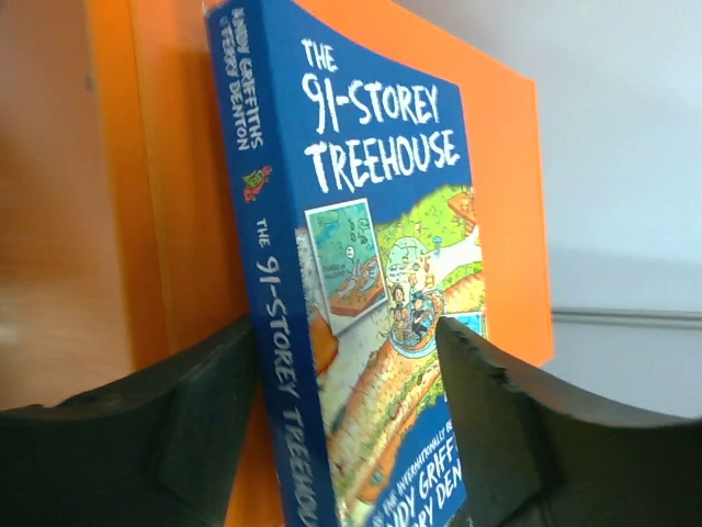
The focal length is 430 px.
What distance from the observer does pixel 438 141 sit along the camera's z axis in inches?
7.40

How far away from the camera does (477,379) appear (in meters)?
0.10

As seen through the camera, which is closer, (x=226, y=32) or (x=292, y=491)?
(x=226, y=32)

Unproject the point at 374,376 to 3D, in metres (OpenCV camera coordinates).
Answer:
(0.008, 0.038, 0.149)

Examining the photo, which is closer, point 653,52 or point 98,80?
point 98,80

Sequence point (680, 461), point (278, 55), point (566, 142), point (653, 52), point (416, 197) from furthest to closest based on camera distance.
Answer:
point (566, 142), point (653, 52), point (416, 197), point (278, 55), point (680, 461)

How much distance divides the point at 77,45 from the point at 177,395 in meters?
0.12

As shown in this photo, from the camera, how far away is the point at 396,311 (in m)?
0.16

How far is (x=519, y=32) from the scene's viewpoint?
1.306 ft

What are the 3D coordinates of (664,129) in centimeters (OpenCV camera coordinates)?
(33.4, -14.8, 45.3)

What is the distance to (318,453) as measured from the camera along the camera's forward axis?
0.13 metres

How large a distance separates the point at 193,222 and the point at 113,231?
2.3 cm

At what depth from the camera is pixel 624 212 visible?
2.008ft

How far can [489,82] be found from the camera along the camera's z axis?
299 mm

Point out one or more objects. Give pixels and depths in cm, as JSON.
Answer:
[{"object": "shelf", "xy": [155, 165], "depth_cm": 12.7}]

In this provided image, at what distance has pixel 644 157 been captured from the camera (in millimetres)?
500

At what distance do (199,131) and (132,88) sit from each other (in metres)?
0.02

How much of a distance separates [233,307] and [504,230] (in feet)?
0.75
